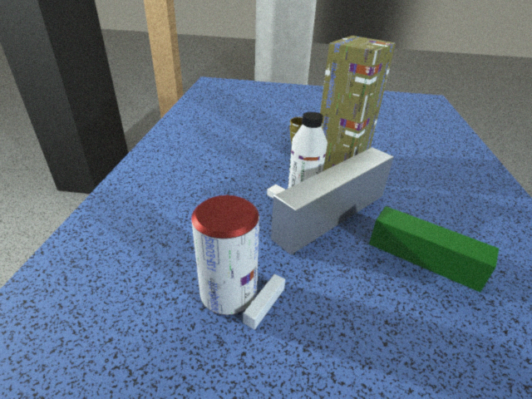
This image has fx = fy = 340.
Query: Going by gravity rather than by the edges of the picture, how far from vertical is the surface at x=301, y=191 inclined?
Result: 90°
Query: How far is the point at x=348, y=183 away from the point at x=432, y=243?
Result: 5.1 in
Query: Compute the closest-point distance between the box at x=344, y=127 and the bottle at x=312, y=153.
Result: 1.8 in
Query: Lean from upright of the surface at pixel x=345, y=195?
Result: 0°
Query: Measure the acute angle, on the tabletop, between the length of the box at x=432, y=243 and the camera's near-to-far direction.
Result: 57°
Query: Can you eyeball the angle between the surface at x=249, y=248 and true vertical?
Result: 0°
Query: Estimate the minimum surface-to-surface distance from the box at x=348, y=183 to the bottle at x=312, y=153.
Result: 1.1 in
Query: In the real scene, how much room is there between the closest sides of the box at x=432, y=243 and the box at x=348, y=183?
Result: 1.8 in
